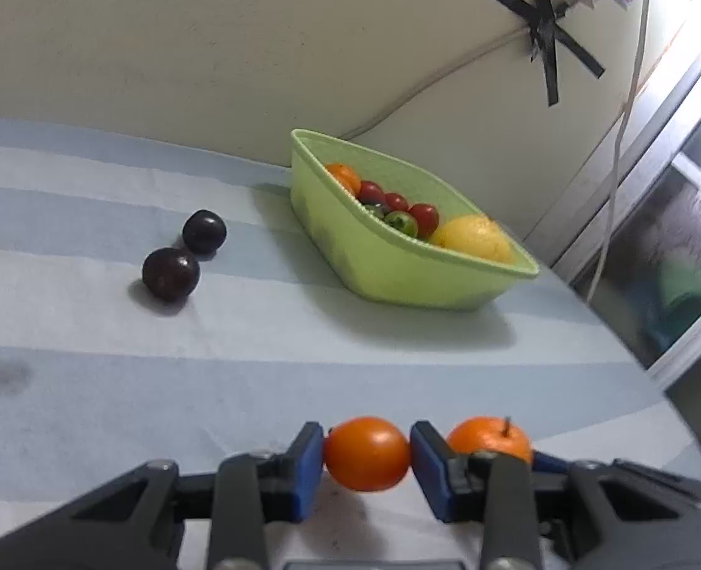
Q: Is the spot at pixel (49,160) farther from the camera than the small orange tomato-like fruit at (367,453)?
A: yes
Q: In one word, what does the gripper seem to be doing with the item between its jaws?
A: Grasping
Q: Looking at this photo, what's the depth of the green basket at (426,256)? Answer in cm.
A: 25.0 cm
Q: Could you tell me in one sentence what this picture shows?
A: A gripper with blue-tipped jaws holds a small orange fruit over a striped tabletop, with two dark round fruits and a green basket of colourful produce beyond it.
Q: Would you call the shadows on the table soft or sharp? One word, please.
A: Soft
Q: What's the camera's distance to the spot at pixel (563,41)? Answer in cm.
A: 43.8 cm
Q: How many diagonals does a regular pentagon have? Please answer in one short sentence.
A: A regular pentagon has five diagonals.
